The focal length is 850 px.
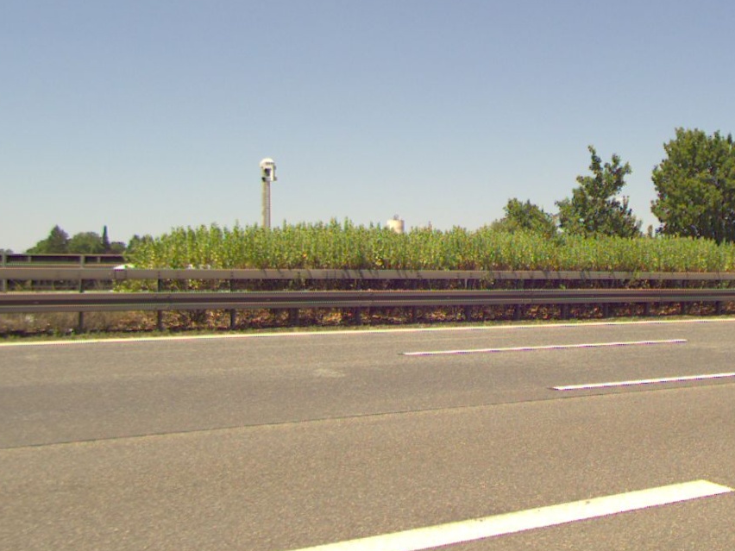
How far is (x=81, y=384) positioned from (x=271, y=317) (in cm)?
777

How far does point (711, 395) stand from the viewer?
8.82 m

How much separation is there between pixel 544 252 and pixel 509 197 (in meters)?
28.6

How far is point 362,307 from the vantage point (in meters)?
18.6

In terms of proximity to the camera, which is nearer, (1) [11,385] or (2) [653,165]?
(1) [11,385]

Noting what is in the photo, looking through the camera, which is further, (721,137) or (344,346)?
(721,137)

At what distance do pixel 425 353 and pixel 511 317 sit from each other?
6329mm

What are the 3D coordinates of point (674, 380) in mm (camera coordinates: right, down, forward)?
(3702, 1227, 9909)

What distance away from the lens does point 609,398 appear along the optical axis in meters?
8.78

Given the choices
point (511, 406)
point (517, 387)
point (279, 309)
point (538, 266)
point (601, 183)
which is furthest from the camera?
point (601, 183)

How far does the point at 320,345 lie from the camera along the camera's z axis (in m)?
12.8

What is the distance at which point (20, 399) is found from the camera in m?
8.69

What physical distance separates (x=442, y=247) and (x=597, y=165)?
3356 centimetres

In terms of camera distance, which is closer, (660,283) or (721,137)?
(660,283)

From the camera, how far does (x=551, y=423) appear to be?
738 centimetres

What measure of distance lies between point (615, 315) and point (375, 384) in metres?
11.4

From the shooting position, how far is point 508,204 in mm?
47343

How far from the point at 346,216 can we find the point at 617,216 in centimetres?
3428

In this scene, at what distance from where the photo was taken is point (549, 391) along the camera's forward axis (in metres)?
9.04

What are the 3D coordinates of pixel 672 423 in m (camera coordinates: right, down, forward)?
(2.72, 1.28, 7.34)

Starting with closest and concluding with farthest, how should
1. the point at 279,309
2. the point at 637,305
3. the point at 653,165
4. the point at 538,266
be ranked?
the point at 279,309 < the point at 538,266 < the point at 637,305 < the point at 653,165

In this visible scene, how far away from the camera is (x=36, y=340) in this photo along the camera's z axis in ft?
44.4

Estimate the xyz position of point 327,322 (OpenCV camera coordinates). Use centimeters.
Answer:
(-74, 88, 1687)
